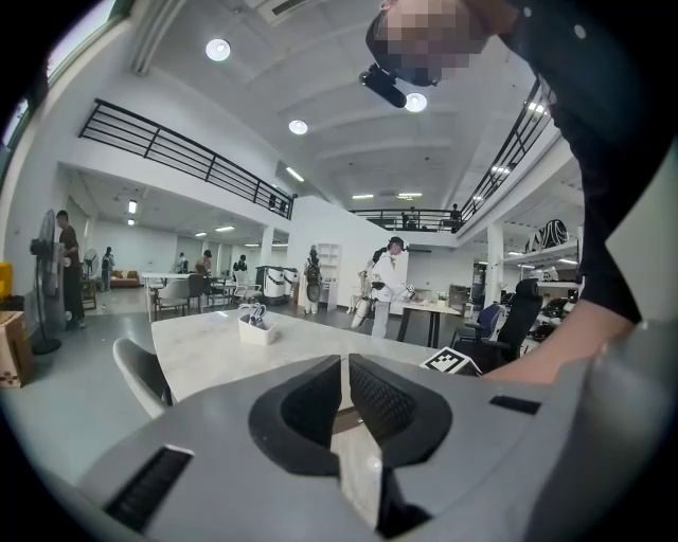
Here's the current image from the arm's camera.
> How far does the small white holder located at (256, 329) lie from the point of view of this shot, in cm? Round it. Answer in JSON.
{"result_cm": 53}
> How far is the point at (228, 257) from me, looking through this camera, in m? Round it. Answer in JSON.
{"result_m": 5.60}
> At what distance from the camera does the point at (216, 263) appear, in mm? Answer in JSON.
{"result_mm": 5412}
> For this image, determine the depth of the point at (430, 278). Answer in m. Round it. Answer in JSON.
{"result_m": 5.47}
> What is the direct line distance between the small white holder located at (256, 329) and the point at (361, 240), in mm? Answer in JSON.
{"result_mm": 4083}
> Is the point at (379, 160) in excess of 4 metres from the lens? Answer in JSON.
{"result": true}
